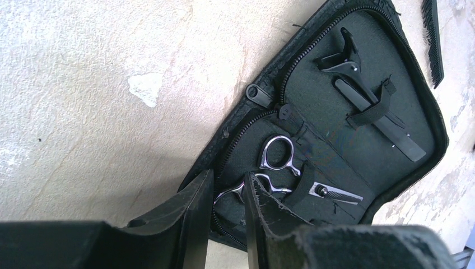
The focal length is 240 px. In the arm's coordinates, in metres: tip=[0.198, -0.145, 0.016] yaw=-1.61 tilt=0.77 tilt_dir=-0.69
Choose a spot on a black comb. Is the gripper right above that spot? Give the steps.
Black comb: pixel (432, 25)
Going straight down, the gripper lands at: (222, 171)
Gap right in the image ≈ 0.238 m
Gap up in the image ≈ 0.111 m
Image right, in the arm's axes = (cos(yaw), sin(yaw)) = (cos(-1.61), sin(-1.61)) = (-0.039, -0.999)
Image up, in the arm's axes = (-sin(yaw), cos(yaw)) = (0.999, -0.039)
Move = gap right × image right + gap up × image up = 0.238 × (-0.039, -0.999) + 0.111 × (0.999, -0.039) = (0.102, -0.242) m
Target = tip + move = (0.198, -0.145) + (0.102, -0.242) = (0.300, -0.387) m
Length of the move = √(0.102² + (-0.242)²) = 0.263 m
Lined up (within 0.02 m)? 0.263 ≥ 0.02, so no
